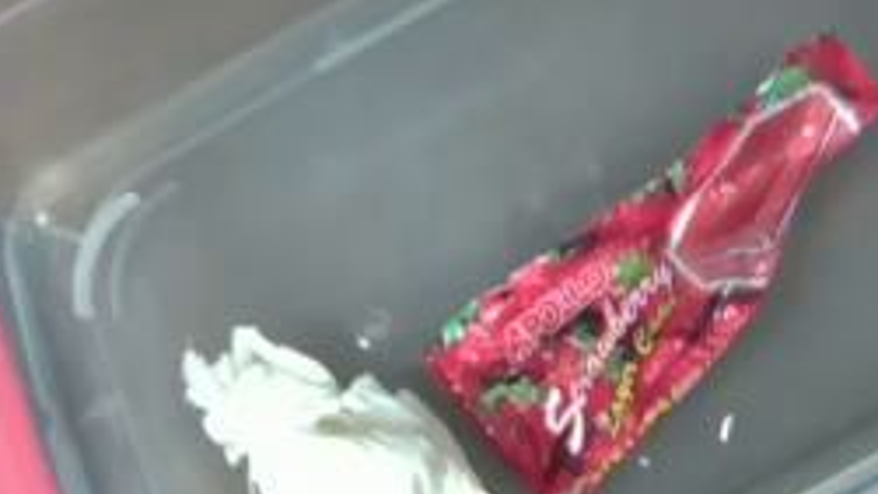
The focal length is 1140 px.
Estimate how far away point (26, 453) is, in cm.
30.6
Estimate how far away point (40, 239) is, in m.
0.33
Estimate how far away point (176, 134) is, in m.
0.34
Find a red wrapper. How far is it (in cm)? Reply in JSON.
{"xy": [578, 345], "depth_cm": 28.7}
